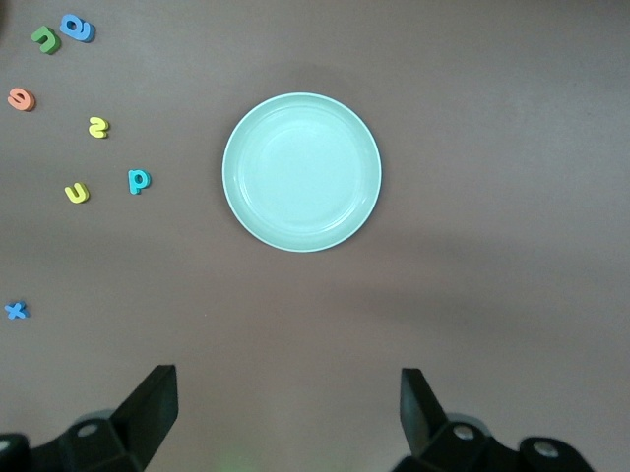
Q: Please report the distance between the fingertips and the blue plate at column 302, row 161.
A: Roughly 36.5 cm
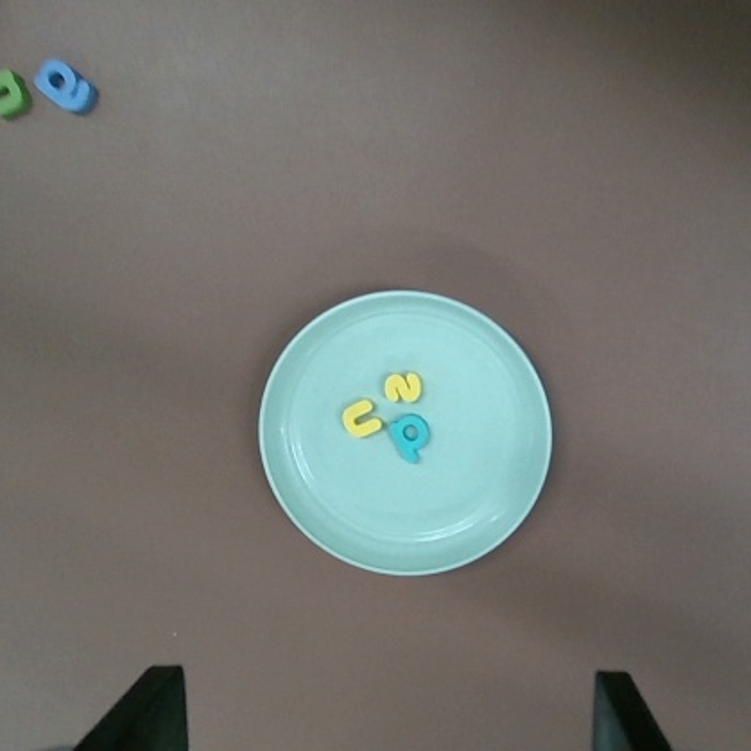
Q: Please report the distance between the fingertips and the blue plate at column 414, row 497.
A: Roughly 33.9 cm
